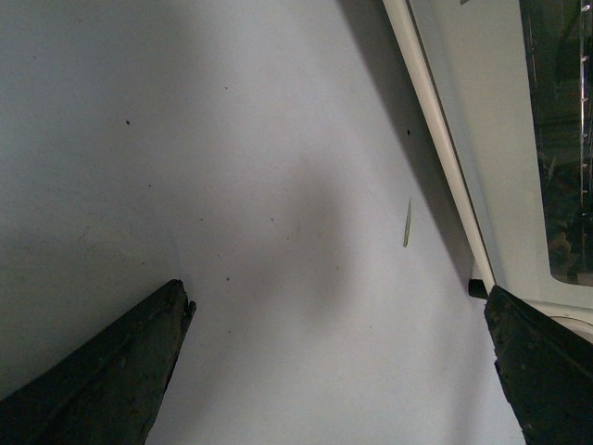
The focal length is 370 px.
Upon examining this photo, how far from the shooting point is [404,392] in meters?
0.232

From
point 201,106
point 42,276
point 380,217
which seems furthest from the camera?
point 380,217

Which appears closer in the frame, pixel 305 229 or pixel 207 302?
pixel 207 302

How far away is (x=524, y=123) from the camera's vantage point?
158 mm

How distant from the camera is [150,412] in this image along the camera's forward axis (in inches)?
3.22

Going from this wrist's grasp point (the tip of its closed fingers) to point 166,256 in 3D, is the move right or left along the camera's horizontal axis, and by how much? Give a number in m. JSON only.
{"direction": "left", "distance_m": 0.044}

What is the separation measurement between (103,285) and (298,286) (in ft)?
0.242

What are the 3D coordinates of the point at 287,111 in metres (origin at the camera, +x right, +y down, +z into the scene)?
(-0.003, -0.043, 0.135)

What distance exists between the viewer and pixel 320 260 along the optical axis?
0.505 feet

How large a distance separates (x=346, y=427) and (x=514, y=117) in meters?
0.159

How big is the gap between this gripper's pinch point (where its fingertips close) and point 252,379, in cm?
4.5

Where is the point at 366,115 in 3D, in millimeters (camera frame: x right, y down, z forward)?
(36, -57, 186)

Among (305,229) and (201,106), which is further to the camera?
(305,229)

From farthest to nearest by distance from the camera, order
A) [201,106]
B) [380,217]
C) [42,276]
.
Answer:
1. [380,217]
2. [201,106]
3. [42,276]

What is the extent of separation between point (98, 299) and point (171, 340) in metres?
0.019

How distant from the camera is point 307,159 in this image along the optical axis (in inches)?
5.72

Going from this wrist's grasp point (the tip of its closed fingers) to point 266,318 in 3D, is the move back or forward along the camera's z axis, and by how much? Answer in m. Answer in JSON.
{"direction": "forward", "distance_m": 0.026}

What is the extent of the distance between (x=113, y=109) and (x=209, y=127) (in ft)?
0.090

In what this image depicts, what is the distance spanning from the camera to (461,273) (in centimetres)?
33.3

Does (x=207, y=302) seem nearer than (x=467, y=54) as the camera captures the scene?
Yes

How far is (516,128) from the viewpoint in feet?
0.529

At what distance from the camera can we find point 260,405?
0.412 feet

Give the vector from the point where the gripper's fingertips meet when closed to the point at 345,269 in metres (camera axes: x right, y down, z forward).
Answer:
(0.012, 0.001, 0.069)

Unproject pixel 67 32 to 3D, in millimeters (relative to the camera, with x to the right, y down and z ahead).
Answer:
(-49, -41, 78)

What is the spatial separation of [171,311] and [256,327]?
43mm

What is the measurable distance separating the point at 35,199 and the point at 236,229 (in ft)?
0.178

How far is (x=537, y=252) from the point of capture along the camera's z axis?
0.735 ft
